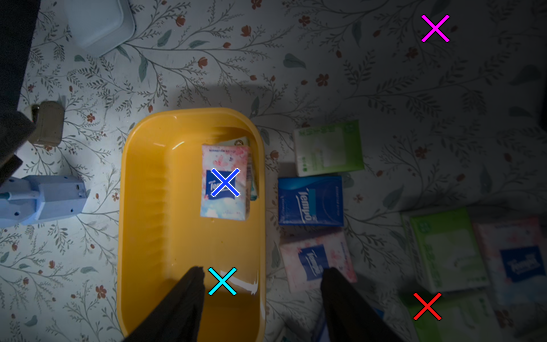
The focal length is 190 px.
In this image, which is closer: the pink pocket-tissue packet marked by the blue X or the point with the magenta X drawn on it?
The pink pocket-tissue packet marked by the blue X
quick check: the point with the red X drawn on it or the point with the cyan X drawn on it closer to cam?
The point with the red X drawn on it
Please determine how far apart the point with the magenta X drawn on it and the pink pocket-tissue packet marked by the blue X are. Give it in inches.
About 12.0 in
